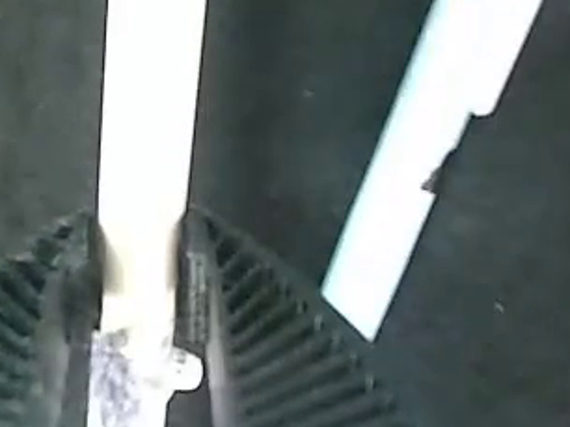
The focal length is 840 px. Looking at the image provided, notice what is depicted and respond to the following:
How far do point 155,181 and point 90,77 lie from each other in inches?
1.26

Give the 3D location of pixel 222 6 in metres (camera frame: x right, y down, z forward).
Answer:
(-0.010, -0.033, 0.132)

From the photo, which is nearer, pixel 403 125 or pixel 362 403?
pixel 362 403

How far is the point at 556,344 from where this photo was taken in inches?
6.71

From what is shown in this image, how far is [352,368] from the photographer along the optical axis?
100 mm

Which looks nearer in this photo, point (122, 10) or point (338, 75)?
point (122, 10)

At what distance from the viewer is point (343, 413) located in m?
0.095

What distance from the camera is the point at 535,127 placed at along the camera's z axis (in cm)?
14.6

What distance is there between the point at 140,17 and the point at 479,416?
0.114 m

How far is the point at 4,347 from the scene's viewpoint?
0.320 ft

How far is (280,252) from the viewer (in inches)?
6.22

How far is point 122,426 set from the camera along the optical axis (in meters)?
0.135

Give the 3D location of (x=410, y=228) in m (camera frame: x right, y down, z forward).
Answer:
(0.021, 0.002, 0.148)

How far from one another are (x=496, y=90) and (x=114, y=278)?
0.224ft

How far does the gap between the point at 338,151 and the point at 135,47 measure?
0.050m

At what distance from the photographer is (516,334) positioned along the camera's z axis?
0.169 m

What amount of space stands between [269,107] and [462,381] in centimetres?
7.1

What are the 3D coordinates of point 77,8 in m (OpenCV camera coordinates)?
(-0.033, -0.033, 0.132)

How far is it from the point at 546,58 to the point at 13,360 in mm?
94

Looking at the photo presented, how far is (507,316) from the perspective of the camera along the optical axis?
16.7 centimetres

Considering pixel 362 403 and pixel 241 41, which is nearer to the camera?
pixel 362 403
